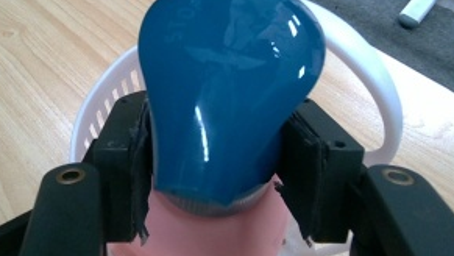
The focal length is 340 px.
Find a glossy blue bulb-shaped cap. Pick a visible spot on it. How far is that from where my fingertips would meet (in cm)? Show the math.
Where the fingertips would meet: pixel (208, 117), depth ≈ 11.2 cm
Glossy blue bulb-shaped cap: pixel (231, 46), depth ≈ 7.4 cm
Ahead = object depth - fingertip depth = 7.4 - 11.2 = -3.8 cm
Right of the fingertips ≈ 0.2 cm
Down from the fingertips ≈ -1.8 cm
Straight-line distance = sqrt(ahead^2 + right^2 + down^2) = sqrt((-3.8)^2 + 0.2^2 + (-1.8)^2) = 4.2 cm
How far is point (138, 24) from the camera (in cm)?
29.4
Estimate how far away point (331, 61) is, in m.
0.274
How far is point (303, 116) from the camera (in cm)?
8.8
